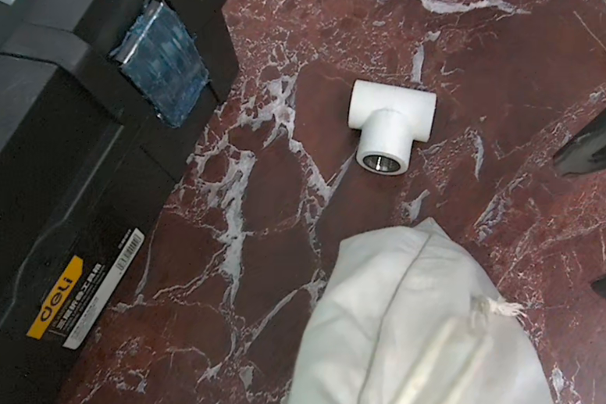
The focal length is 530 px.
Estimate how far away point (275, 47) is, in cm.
45.0
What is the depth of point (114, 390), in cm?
36.9
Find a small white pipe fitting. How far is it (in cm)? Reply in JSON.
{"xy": [389, 111], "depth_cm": 38.0}
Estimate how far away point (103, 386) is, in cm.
37.1
